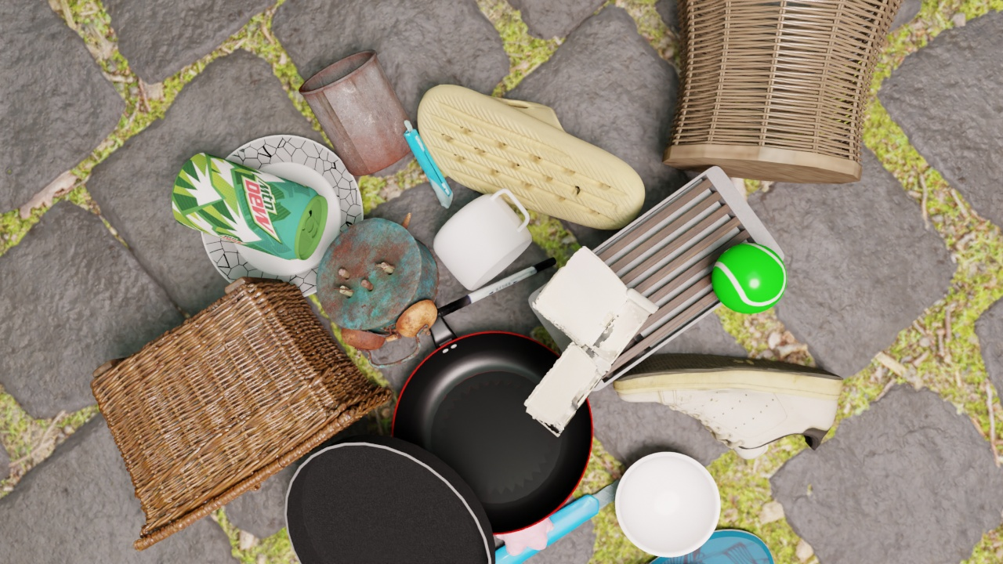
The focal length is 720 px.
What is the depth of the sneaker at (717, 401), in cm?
76.5
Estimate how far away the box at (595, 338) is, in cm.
61.2
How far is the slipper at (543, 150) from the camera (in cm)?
78.2
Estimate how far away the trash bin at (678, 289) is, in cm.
75.3
